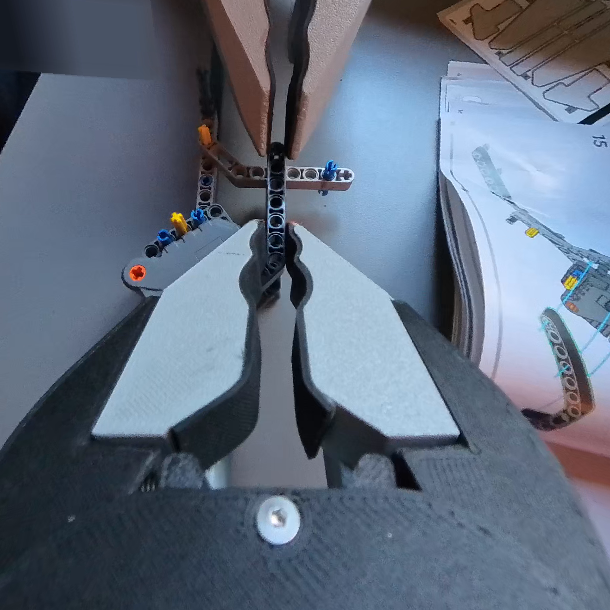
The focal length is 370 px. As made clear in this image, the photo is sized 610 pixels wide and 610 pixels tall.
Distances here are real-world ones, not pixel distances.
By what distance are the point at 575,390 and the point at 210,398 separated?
12.3 cm

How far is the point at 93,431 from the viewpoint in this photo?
0.065m

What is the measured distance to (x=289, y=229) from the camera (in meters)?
0.127

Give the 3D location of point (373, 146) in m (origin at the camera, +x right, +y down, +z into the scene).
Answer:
(0.036, -0.087, 0.196)

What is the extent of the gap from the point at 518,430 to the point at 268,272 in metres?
0.091

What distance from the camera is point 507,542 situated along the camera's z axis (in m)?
0.054

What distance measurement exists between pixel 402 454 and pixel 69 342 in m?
0.168

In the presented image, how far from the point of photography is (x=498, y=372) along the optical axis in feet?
0.436

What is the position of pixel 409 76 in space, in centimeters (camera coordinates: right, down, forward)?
(5.9, -13.2, 20.5)

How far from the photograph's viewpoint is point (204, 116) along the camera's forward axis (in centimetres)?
16.9

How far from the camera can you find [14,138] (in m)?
0.194

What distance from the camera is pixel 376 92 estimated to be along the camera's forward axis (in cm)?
20.3

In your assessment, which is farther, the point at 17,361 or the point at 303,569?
the point at 17,361

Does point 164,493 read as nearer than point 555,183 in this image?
Yes

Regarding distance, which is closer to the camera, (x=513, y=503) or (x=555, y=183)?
(x=513, y=503)

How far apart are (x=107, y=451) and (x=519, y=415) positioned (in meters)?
0.073

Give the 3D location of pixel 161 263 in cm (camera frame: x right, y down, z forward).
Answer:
(-5.7, -1.7, 14.2)

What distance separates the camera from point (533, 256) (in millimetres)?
150

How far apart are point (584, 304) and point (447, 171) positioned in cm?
8.7

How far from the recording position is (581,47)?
20.9cm

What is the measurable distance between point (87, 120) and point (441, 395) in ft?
0.761
